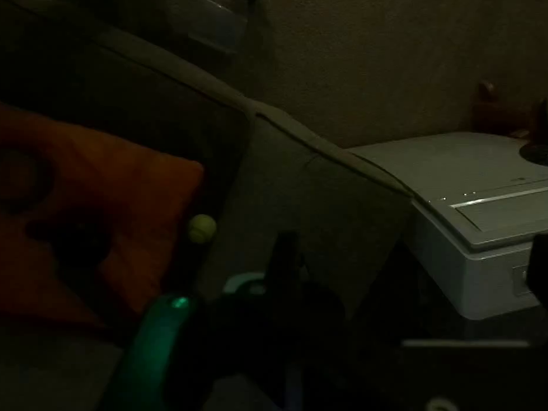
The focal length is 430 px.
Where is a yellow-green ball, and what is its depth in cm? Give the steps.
Location: (203, 228)
Edges: (186, 229), (216, 229)
Size in the image = 216 − 186 = 30 px
True size ≈ 5.8 cm
Distance = focal length × true size / size in the image = 430 × 5.8 / 30 = 83.1 cm
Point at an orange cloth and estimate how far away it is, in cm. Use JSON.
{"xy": [124, 176], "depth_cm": 77.5}
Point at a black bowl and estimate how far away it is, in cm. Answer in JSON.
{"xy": [13, 179], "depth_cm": 71.7}
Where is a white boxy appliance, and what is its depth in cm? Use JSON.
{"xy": [463, 253], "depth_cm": 64.4}
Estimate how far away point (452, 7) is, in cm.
110.8
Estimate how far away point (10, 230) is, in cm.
73.8
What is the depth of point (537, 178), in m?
0.83
